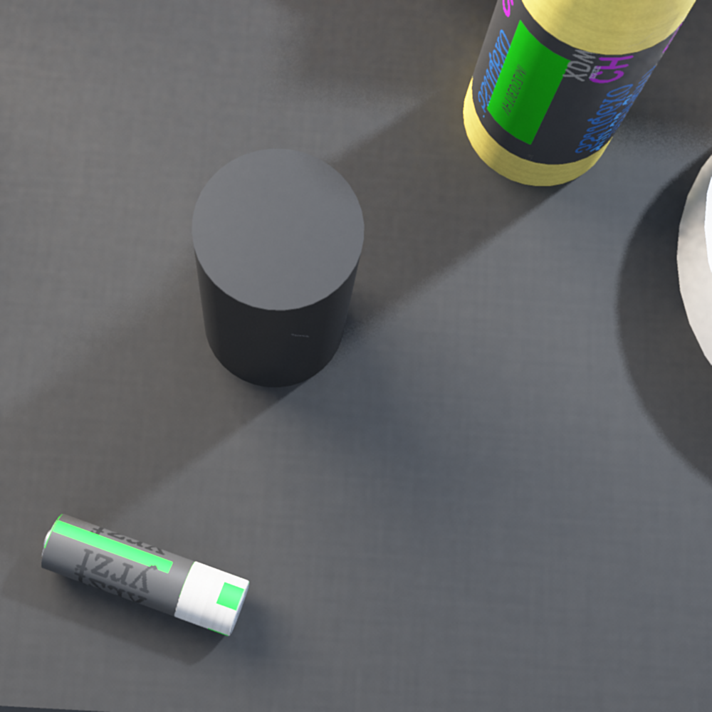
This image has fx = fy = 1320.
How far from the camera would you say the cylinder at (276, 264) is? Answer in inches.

11.3

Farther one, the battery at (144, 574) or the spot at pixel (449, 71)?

spot at pixel (449, 71)

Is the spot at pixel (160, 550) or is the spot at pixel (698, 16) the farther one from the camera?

spot at pixel (698, 16)

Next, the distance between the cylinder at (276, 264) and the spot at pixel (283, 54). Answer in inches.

4.4

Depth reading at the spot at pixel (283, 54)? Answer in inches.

14.9

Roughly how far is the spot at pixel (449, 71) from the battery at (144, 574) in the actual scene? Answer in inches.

6.6

